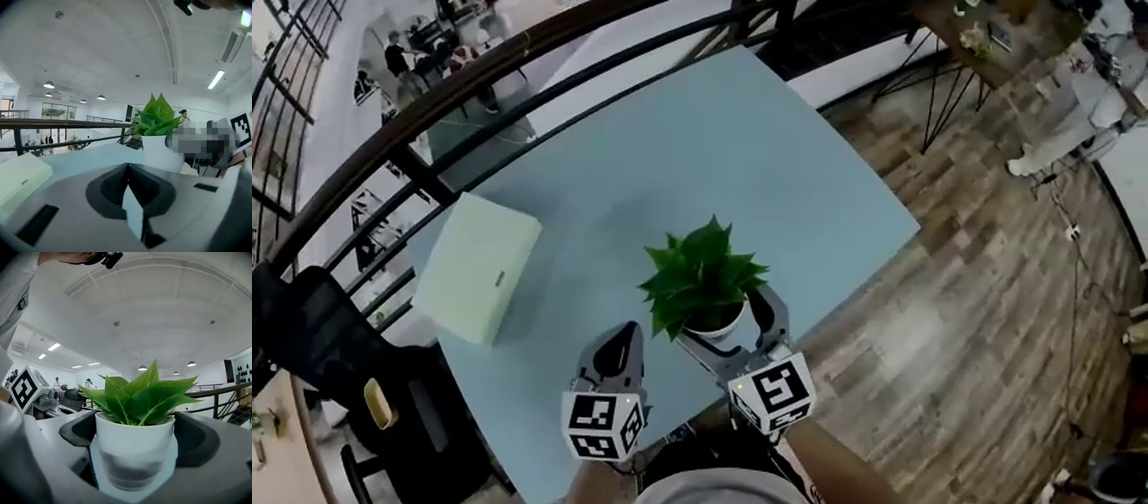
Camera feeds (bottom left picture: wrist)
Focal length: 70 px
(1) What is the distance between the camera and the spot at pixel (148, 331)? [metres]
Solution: 2.954m
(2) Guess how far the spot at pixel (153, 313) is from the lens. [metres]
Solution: 2.020m
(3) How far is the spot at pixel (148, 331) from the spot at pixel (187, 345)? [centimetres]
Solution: 264.1cm
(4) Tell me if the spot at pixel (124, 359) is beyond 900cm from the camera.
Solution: No
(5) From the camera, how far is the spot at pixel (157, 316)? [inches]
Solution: 83.8in
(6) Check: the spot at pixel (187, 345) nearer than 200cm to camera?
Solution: No
